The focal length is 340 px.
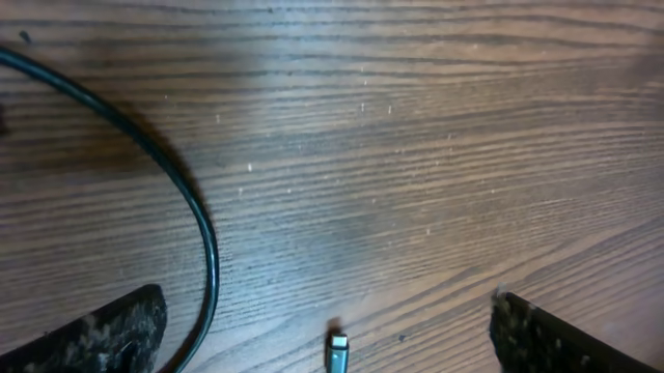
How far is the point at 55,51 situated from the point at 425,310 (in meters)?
0.204

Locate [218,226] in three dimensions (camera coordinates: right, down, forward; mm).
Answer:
(-48, 16, 141)

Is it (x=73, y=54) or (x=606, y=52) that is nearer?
(x=73, y=54)

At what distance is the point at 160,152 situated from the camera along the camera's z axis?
0.123m

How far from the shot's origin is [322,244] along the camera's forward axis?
16.0cm

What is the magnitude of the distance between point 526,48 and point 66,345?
19.7cm

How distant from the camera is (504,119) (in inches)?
6.65

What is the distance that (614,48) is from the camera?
176 mm

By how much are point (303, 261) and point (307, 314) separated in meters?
0.031

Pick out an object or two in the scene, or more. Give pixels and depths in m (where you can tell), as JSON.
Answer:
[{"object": "plug", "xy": [337, 351], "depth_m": 0.177}, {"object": "cable strand", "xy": [203, 224]}]

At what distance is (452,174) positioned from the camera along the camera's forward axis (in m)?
0.170

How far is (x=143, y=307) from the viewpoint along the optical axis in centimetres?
8.5

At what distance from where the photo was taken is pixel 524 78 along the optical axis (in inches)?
6.49

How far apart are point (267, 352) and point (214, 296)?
0.047m

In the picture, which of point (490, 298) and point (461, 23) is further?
point (490, 298)

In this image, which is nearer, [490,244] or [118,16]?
[118,16]

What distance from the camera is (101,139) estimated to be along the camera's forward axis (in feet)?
0.386

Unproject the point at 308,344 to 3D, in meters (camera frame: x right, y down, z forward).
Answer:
(-0.013, 0.083, 0.177)
